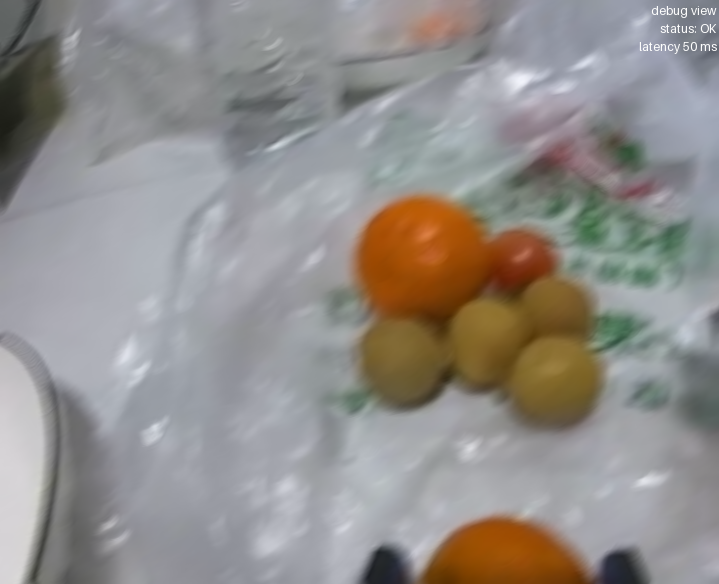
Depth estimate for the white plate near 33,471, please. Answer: Around 158 mm.
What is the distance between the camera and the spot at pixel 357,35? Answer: Around 356 mm.
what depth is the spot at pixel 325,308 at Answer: Around 211 mm.
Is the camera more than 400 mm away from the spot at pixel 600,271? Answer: No.
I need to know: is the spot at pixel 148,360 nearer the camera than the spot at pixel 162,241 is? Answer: Yes.
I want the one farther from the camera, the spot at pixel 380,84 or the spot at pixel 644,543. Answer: The spot at pixel 380,84.
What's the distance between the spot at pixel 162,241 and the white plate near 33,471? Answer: Around 146 mm.
